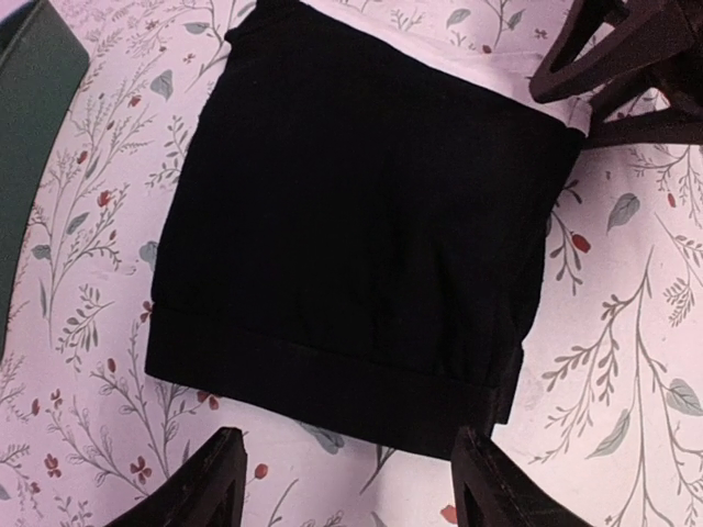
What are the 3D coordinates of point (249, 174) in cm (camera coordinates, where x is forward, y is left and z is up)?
(16.3, 4.5, 3.8)

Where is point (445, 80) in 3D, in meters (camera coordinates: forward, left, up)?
(0.171, -0.049, 0.090)

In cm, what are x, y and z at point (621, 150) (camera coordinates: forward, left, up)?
(16.0, -14.7, 5.8)

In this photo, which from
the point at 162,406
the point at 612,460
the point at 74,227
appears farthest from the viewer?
the point at 74,227

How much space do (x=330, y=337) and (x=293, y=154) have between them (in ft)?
0.271

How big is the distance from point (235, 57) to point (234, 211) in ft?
0.313

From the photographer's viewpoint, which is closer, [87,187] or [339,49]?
[339,49]

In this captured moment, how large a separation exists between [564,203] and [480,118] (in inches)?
2.24

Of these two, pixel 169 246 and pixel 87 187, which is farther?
pixel 87 187

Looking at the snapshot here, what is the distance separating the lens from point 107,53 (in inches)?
9.99

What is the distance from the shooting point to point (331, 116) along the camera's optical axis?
0.168 metres

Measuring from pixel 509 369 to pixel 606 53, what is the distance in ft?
0.427

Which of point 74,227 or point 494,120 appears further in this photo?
point 74,227

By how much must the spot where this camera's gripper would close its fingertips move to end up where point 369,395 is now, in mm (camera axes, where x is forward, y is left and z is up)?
(49, -8, -3)

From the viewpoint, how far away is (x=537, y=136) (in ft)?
0.496

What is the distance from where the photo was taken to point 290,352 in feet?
0.484

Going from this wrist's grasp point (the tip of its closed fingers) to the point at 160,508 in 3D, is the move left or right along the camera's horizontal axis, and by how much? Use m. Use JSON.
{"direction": "left", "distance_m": 0.036}

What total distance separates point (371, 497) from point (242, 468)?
71 millimetres

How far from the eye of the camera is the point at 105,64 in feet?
0.813

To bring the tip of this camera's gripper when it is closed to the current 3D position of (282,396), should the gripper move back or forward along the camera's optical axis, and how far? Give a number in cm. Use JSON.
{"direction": "forward", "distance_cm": 5.0}

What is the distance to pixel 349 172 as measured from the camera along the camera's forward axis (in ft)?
0.530

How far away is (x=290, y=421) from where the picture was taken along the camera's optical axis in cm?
14.9

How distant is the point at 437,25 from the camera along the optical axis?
0.200m

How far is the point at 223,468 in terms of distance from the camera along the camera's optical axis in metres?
0.077

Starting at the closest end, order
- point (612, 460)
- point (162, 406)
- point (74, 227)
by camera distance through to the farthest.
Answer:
point (612, 460) → point (162, 406) → point (74, 227)

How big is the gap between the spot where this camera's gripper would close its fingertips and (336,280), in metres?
0.073
